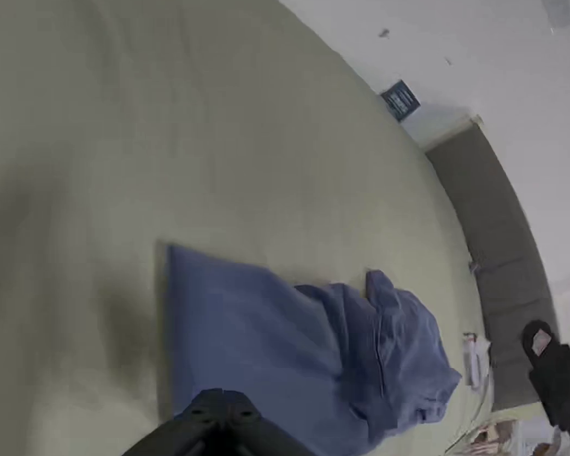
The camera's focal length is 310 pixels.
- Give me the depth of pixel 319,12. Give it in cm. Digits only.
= 88.4
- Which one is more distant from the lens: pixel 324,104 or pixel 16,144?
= pixel 324,104
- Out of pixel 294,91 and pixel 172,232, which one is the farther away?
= pixel 294,91
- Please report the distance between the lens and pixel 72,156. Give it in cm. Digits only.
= 14.1
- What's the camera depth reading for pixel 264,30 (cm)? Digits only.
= 48.1
